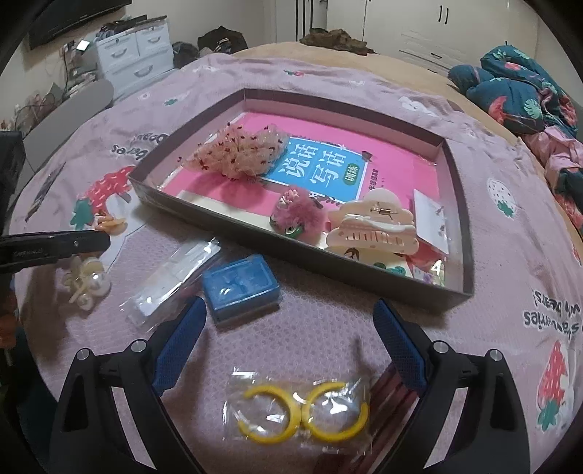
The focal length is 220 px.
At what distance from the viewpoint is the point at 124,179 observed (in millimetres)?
220

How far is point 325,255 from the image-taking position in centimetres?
12.9

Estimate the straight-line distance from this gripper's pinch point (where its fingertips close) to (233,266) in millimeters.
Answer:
41

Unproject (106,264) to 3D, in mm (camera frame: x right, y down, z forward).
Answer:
(-165, 22, 150)

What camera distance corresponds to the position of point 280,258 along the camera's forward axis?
0.156 meters

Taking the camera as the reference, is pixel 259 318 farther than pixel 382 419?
Yes

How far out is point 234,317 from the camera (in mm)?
125

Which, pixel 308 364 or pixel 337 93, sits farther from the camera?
pixel 337 93

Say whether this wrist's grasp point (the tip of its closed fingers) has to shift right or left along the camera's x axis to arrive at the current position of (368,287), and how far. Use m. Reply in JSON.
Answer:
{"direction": "right", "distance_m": 0.051}

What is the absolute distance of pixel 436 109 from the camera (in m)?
0.355

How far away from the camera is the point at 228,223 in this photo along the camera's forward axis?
14.2cm

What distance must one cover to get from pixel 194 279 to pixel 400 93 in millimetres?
531

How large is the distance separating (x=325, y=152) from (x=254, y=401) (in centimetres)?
23.7

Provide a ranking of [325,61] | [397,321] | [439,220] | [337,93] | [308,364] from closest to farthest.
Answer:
[397,321], [308,364], [439,220], [337,93], [325,61]

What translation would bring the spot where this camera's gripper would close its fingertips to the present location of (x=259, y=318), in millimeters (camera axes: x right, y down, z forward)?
(-20, 14, 7)

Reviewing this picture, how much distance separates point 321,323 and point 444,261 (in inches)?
4.76

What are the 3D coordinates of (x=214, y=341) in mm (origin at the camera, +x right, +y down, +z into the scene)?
(-47, 64, 125)

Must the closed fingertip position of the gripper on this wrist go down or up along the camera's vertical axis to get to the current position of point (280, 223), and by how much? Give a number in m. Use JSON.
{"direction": "up", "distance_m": 0.048}

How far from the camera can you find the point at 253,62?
19.12 inches

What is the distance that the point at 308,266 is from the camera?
5.89 inches

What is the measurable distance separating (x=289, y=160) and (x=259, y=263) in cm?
13.3

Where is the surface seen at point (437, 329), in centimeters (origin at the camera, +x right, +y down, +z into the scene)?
(10.9, 6.6, 12.9)

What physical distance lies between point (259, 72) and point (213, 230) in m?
0.447

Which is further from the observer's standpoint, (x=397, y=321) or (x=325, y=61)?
(x=325, y=61)

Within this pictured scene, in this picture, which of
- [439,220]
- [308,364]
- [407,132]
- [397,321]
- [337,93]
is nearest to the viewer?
[397,321]

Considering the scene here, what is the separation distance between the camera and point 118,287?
140 mm

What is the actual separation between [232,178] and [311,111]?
0.173 m
